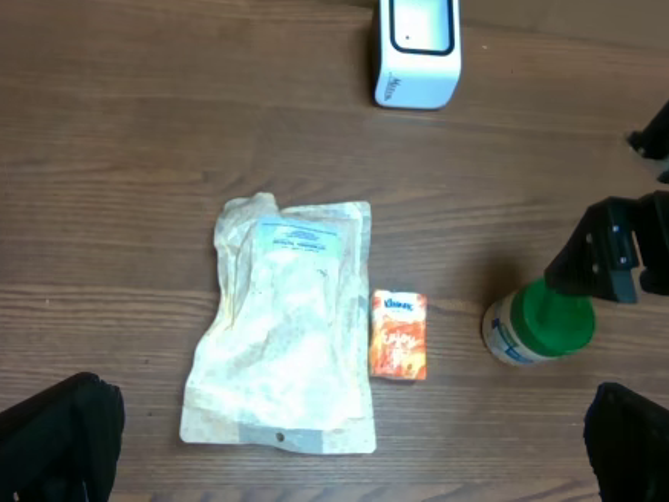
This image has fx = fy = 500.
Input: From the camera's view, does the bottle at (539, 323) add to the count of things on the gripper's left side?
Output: no
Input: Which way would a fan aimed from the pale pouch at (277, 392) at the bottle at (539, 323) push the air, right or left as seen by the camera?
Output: right
